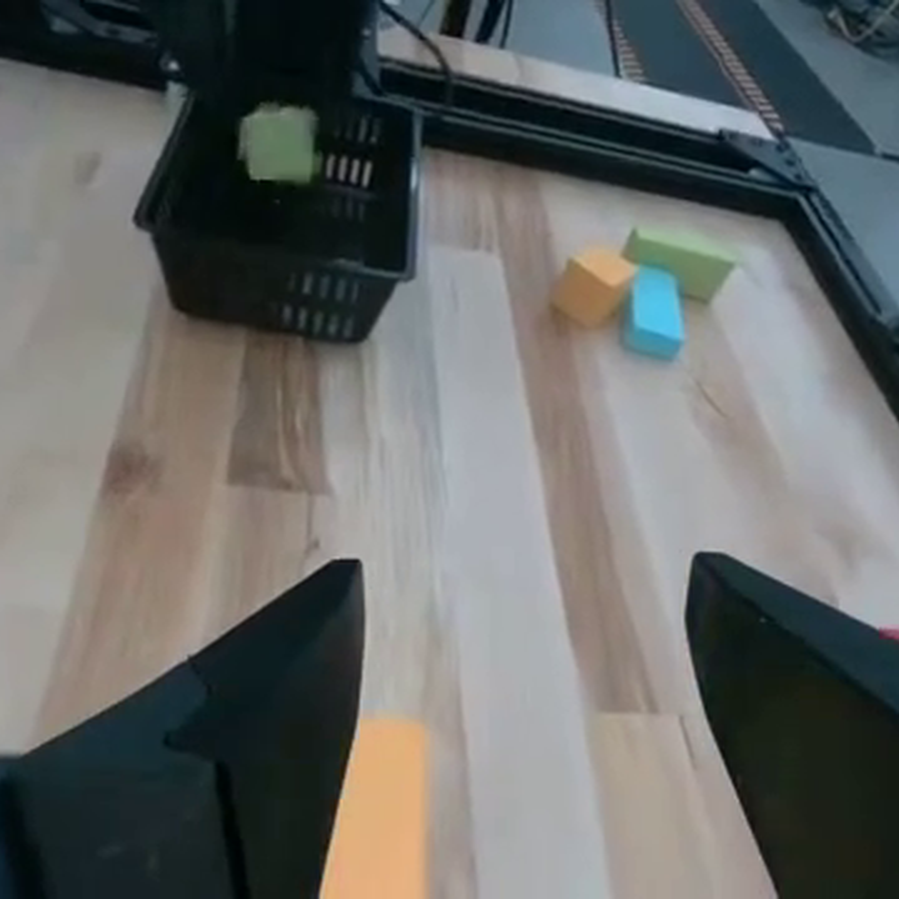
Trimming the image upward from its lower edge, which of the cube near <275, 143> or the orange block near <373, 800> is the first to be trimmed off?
the orange block
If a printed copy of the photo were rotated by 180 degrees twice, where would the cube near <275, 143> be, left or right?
left
